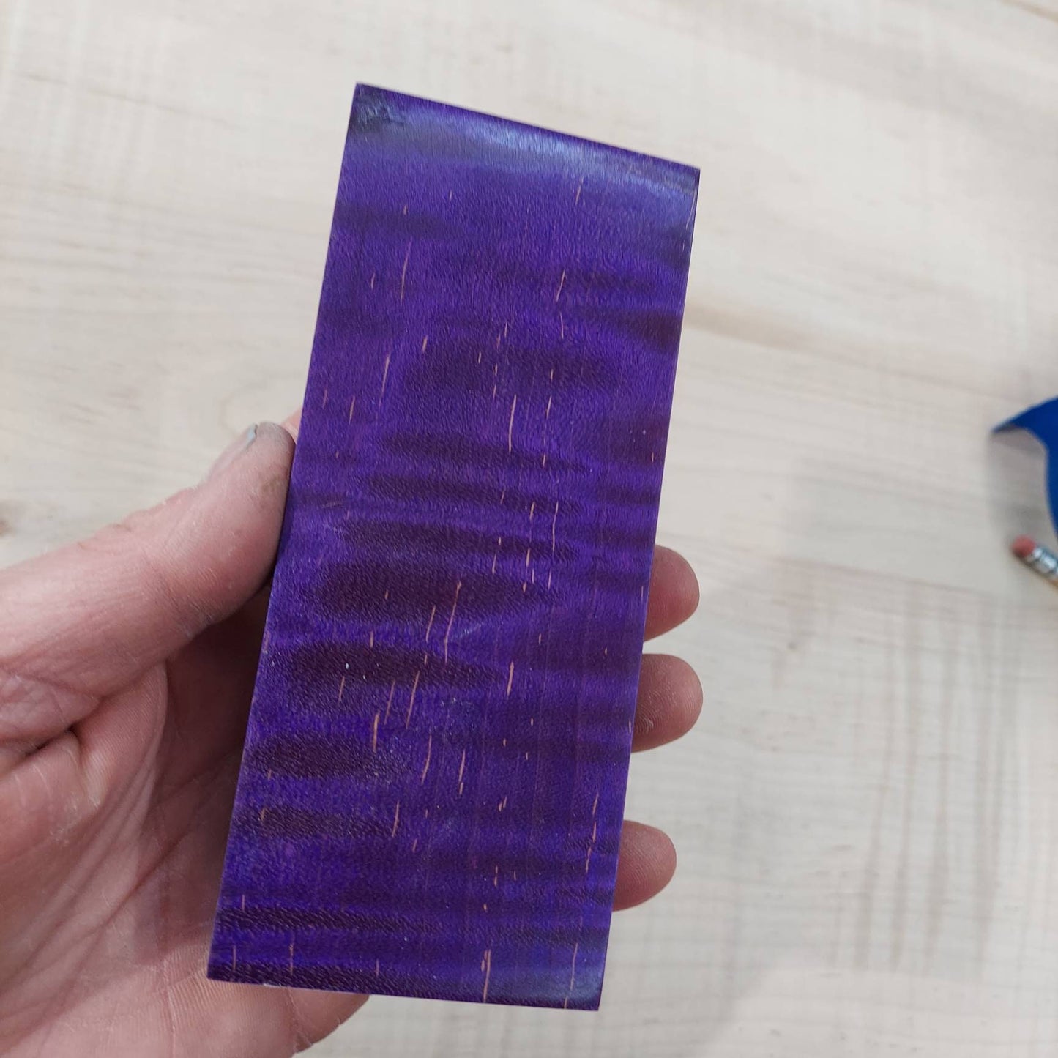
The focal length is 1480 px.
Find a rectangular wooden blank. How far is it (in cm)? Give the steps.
Pixel: (463, 570)
Edges: (400, 995), (520, 125)
Span in pixels = √((520 − 400)² + (995 − 125)²) = 878 px
Actual span ≈ 13.2 cm
Depth = focal length × actual span / span in pixels = 1480 × 13.2 / 878 = 22.3 cm
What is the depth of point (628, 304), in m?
0.23
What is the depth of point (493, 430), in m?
0.22
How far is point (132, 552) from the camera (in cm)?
23.2
